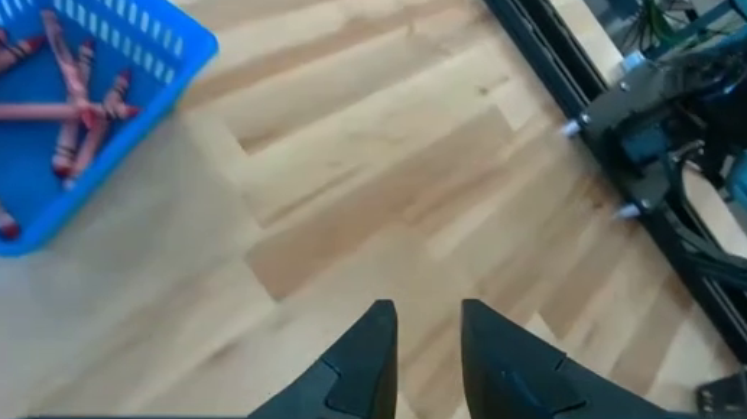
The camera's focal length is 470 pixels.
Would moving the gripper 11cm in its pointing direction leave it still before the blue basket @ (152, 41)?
Yes
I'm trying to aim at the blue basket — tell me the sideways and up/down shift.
Go 14.9cm left and 7.3cm up.
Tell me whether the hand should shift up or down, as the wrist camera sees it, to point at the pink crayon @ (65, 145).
Shift up, then it points at the pink crayon @ (65, 145).
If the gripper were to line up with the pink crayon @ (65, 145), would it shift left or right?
Pretty sure it's left.
